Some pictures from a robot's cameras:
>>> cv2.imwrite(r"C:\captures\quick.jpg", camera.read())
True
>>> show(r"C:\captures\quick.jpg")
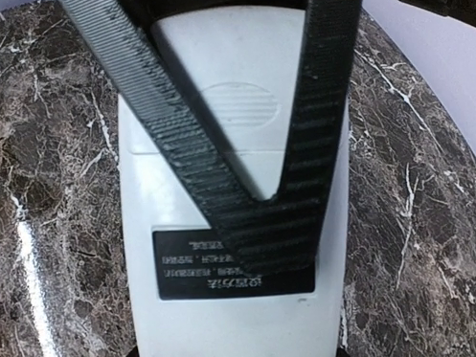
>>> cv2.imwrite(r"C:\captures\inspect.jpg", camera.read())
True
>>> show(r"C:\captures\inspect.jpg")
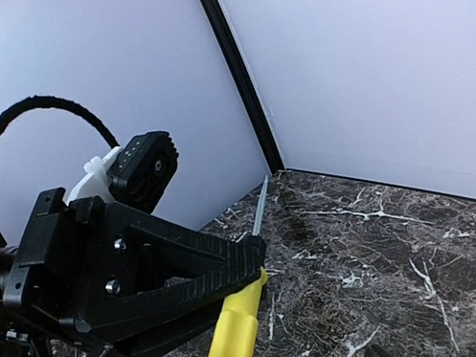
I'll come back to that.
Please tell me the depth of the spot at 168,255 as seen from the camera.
approximately 0.160 m
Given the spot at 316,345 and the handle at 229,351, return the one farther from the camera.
the spot at 316,345
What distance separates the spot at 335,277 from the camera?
approximately 0.458 m
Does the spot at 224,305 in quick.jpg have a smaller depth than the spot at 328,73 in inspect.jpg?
yes
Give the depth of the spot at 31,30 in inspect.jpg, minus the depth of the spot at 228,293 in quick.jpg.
0.459 m
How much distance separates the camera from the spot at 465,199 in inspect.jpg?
approximately 0.476 m
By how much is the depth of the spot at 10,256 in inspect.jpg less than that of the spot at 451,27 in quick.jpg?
0.290 m
